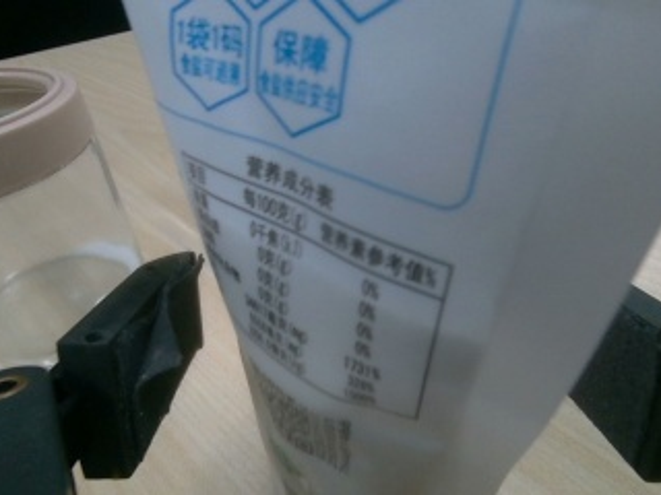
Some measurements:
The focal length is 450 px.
**Question:** What's the depth to point 129,252, in mm?
**Answer:** 183

**Question:** Need depth of point 484,271 from the camera. (in mm)
**Answer:** 42

**Question:** Distance from point 583,471 to point 515,209, in mm?
**Answer:** 135

**Question:** what is distance between point 569,184 and point 412,283
(in mm)
**Answer:** 15

**Question:** What's the camera depth reading for point 569,184, in mm?
**Answer:** 36

